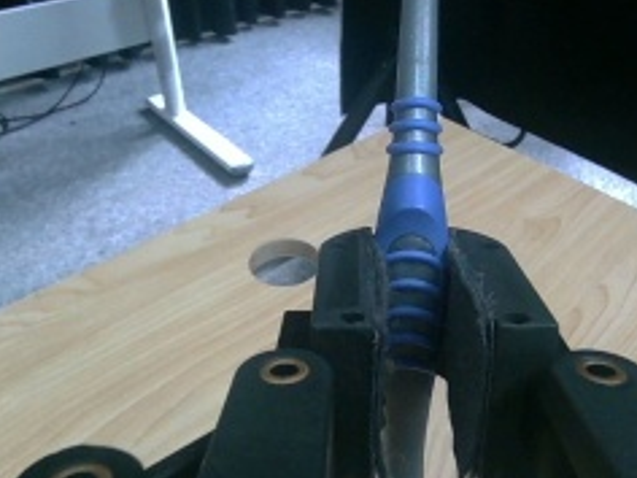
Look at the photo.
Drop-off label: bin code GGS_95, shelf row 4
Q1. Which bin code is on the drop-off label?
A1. GGS_95

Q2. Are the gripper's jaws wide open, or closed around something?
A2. Closed around something

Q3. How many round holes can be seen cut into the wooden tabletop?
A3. There is one round hole cut into the tabletop.

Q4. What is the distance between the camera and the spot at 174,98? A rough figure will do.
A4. 1.7 m

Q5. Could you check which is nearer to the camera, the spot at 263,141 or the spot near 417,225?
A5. the spot near 417,225

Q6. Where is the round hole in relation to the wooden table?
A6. The round hole is in the wooden tabletop, to the left of the gripper.

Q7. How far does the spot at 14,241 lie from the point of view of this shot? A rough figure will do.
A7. 1.4 m

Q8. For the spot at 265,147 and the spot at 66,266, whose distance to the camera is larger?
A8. the spot at 265,147

